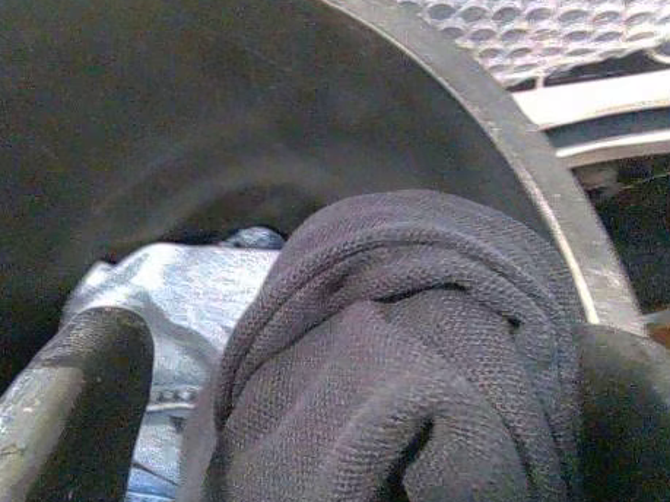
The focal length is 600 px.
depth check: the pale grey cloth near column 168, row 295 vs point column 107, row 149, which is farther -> The pale grey cloth near column 168, row 295.
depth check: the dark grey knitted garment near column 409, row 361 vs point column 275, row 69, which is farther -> Point column 275, row 69.
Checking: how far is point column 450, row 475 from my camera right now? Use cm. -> About 7.0 centimetres.
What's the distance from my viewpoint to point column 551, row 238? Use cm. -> About 12.0 centimetres.
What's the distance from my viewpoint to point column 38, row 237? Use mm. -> About 275 millimetres.
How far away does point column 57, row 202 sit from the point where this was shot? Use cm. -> About 26.3 centimetres.
